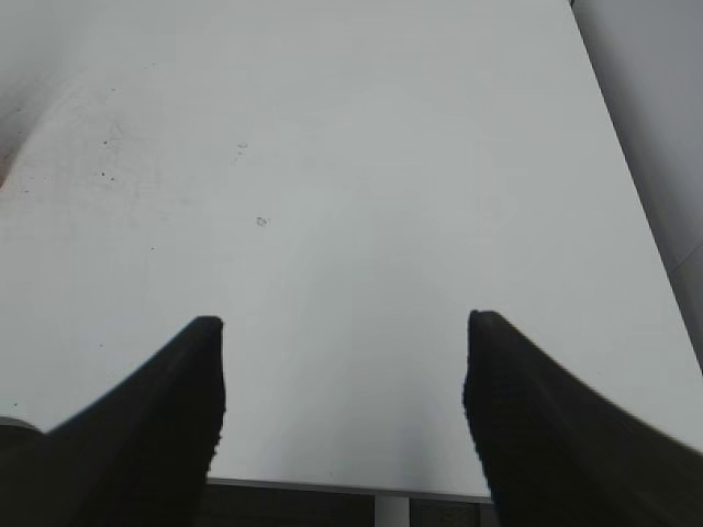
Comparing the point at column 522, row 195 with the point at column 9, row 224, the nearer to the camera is the point at column 9, row 224.
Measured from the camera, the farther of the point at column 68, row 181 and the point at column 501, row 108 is the point at column 501, row 108.
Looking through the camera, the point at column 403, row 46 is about 55.8 centimeters away.
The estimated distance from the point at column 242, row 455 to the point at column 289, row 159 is 23.7 centimeters.
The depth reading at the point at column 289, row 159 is 44.9 centimeters.
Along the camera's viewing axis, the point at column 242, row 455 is 30.9 centimeters out.
